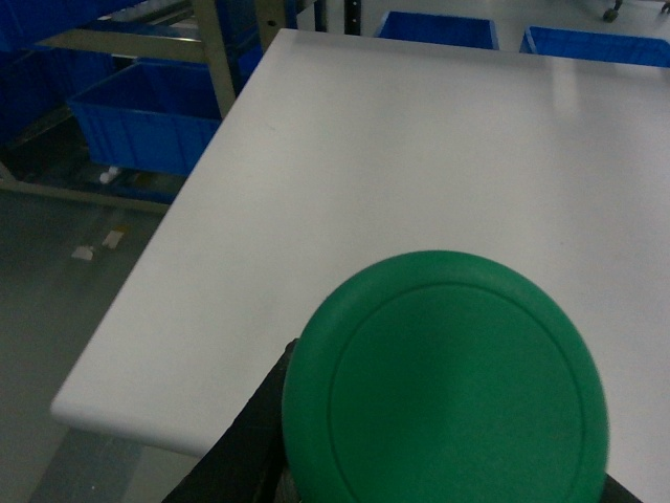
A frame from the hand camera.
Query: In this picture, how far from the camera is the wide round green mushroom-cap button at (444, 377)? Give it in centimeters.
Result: Looks like 6.2 centimeters.
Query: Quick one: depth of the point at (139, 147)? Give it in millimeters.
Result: About 1082 millimeters from the camera.
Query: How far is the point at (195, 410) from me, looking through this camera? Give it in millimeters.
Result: That's 254 millimeters.
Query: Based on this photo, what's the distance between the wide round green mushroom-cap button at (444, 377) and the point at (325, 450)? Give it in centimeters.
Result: Somewhere around 2.0 centimeters.
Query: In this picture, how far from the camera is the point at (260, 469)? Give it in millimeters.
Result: The camera is 62 millimeters from the point at (260, 469).
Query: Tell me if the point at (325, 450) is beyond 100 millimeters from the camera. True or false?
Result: false
